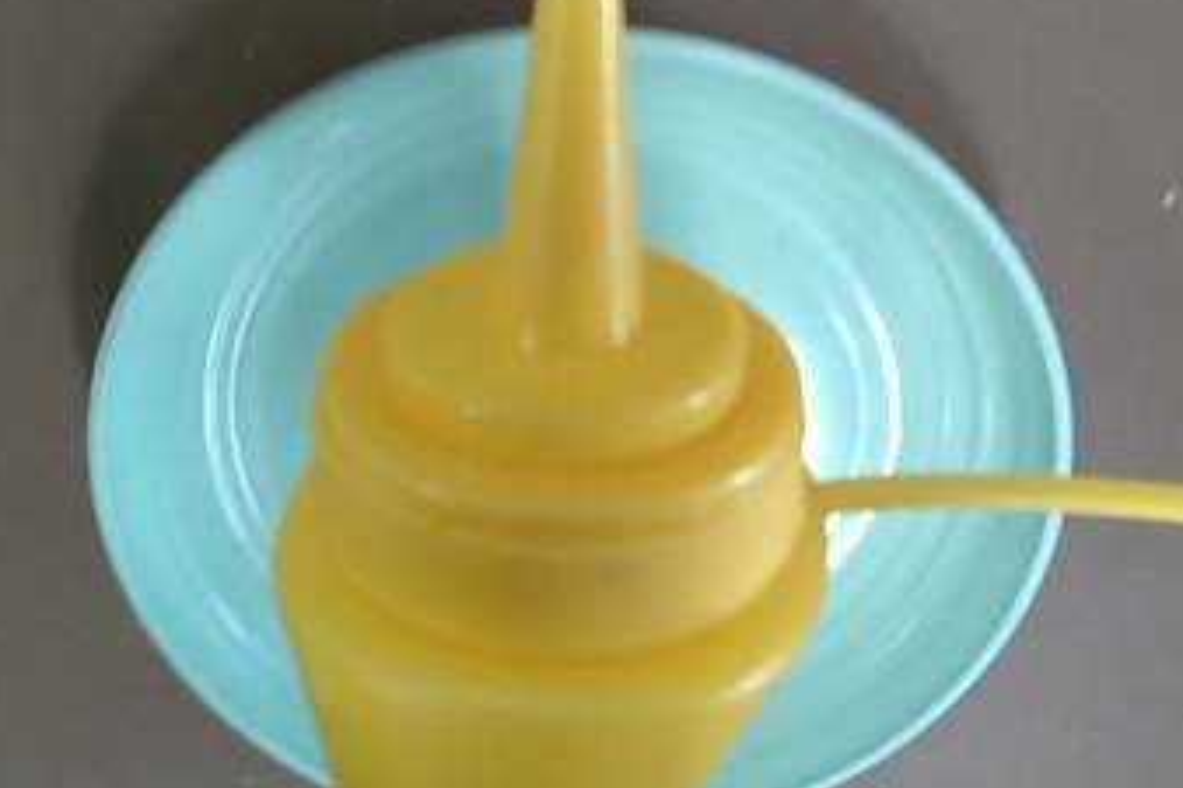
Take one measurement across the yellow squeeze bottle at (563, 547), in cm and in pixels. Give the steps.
Actual size: about 4.0 cm
Edges: (317, 410), (782, 670)
Size in the image = sqrt((782 - 317)^2 + (670 - 410)^2) = 533 px
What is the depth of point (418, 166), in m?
0.26
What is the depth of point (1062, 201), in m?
0.28
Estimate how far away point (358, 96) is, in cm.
24.1
